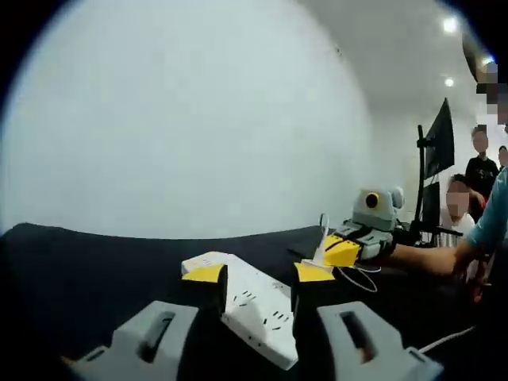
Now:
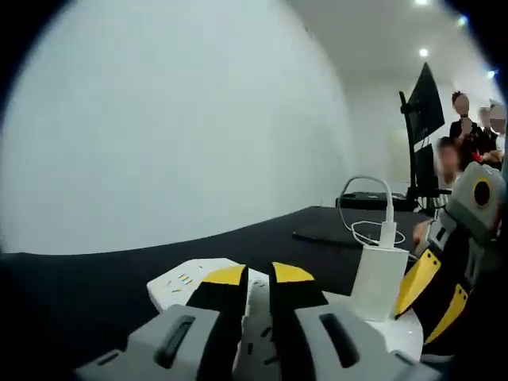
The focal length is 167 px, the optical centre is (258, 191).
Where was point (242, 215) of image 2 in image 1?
[253, 225]
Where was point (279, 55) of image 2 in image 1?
[306, 81]
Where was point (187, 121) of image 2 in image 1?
[219, 147]
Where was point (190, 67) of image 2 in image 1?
[224, 98]
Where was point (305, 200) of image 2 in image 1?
[312, 219]
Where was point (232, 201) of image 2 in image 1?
[246, 213]
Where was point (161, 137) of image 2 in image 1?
[197, 158]
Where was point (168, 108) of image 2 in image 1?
[204, 135]
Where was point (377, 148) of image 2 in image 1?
[395, 174]
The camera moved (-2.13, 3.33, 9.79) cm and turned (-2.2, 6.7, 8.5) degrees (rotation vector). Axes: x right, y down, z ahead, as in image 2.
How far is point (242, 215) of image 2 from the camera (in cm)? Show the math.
Same point in image 1: (253, 225)
Lens distortion: small
Corrected for the turn = (253, 225) rotated by (2.2, -6.7, -8.5) degrees = (238, 220)
Disparity in y = 220 - 215 = 5 px, too small to triangulate
Estimated depth ≈ 43.8 cm
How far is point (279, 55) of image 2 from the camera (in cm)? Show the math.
Same point in image 1: (306, 81)
Lens distortion: too large to triangulate
Estimated depth ≈ 57.4 cm
